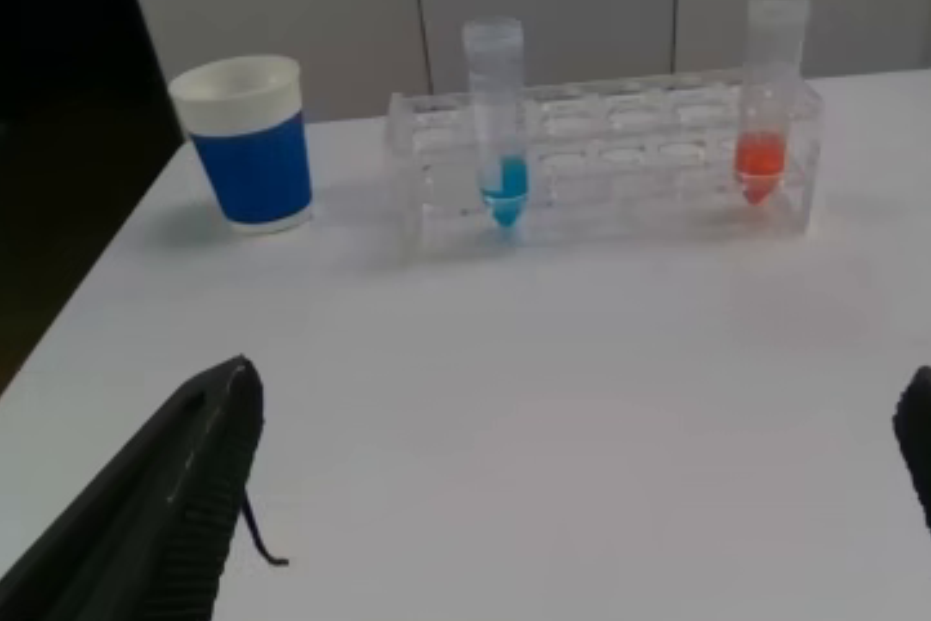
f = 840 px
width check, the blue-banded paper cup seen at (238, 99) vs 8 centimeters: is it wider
No.
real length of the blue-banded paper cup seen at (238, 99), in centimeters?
10.7
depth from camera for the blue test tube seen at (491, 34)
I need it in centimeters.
43.5
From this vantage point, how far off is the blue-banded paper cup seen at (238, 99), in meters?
0.474
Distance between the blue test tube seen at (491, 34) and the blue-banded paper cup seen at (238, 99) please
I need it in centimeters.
15.1
